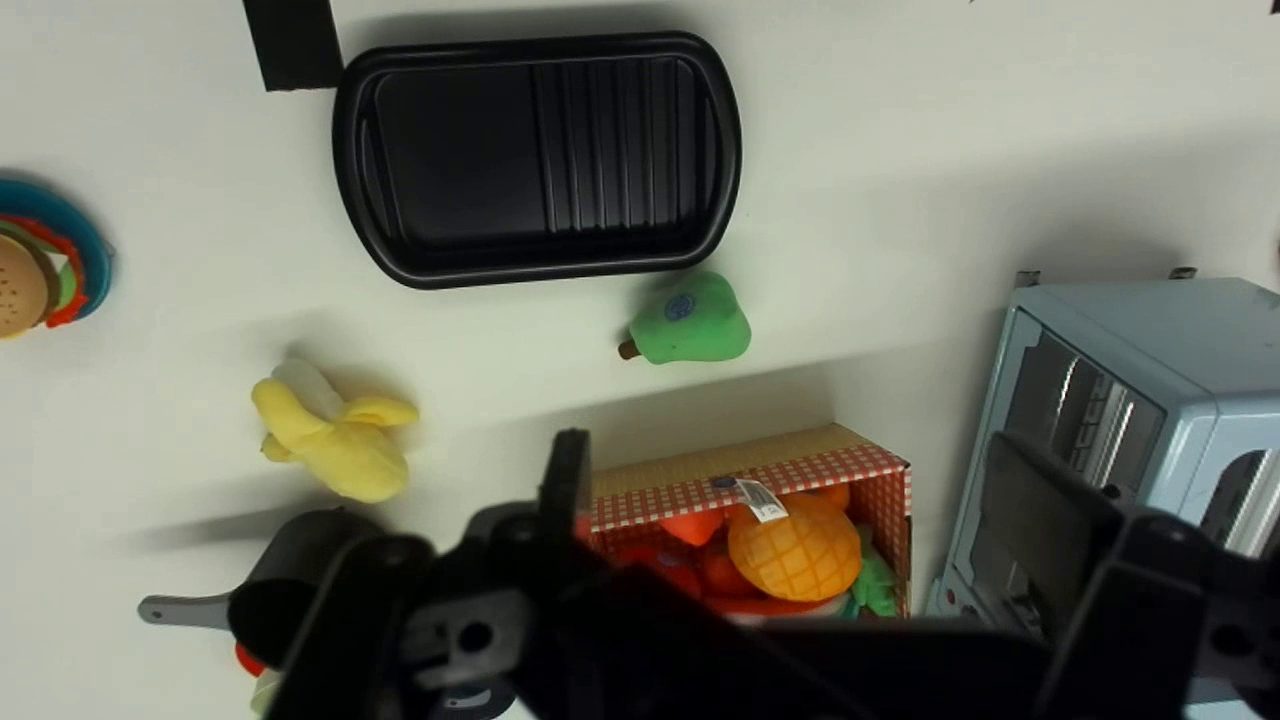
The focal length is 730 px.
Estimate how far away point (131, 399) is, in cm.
53.8
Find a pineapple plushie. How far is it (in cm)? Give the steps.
Pixel: (793, 553)
Opposite edges: (729, 547), (859, 547)
Span in the image = 859 − 729 = 130 px
Real span ≈ 9.4 cm
Depth = focal length × real span / span in the image = 730 × 9.4 / 130 = 52.8 cm
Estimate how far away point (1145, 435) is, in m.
0.430
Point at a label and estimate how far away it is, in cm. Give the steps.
Pixel: (762, 501)
Opposite edges: (745, 479), (775, 519)
Span in the image = √((775 − 745)² + (519 − 479)²) = 50 px
Real span ≈ 3.6 cm
Depth = focal length × real span / span in the image = 730 × 3.6 / 50 = 52.6 cm
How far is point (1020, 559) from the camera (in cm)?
14.5
